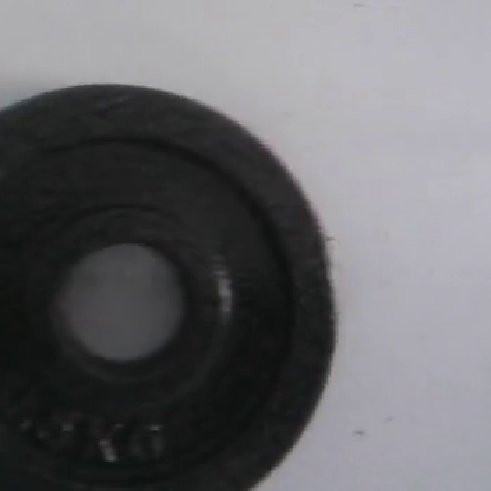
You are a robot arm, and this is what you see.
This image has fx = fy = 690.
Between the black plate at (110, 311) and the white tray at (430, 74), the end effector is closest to the black plate.
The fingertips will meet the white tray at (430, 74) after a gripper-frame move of 1.8 inches right, 1.4 inches up and 2.5 inches forward.
